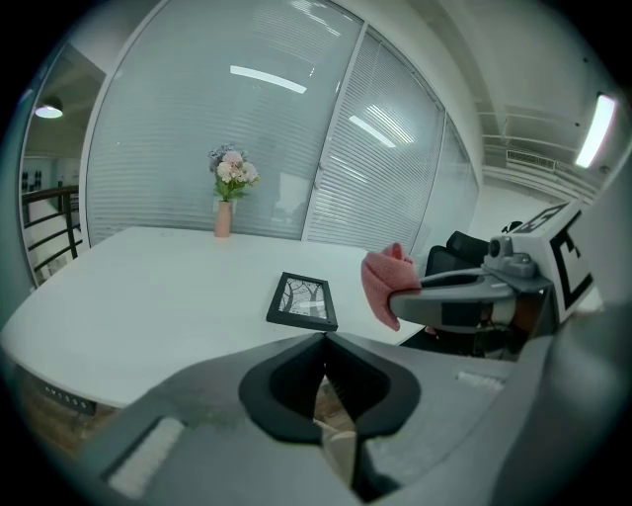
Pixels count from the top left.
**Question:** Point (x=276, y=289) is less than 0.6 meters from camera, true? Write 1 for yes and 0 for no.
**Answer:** 1

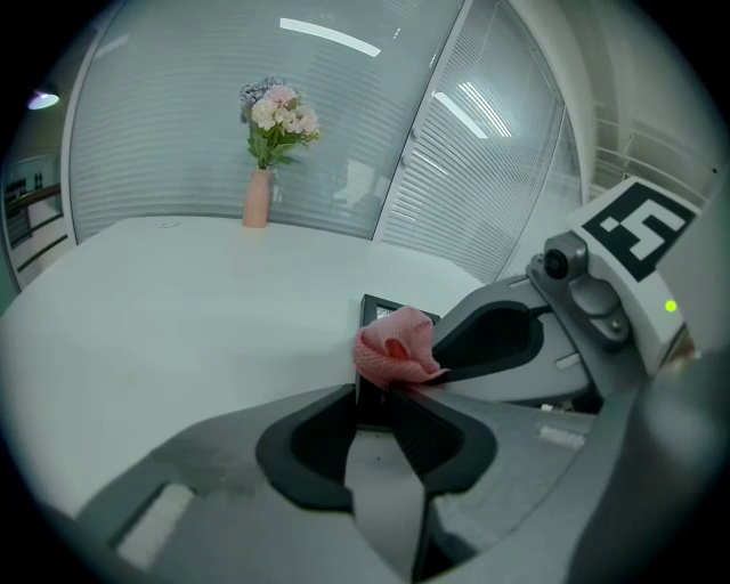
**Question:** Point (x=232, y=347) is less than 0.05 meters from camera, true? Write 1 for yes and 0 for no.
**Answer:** 0

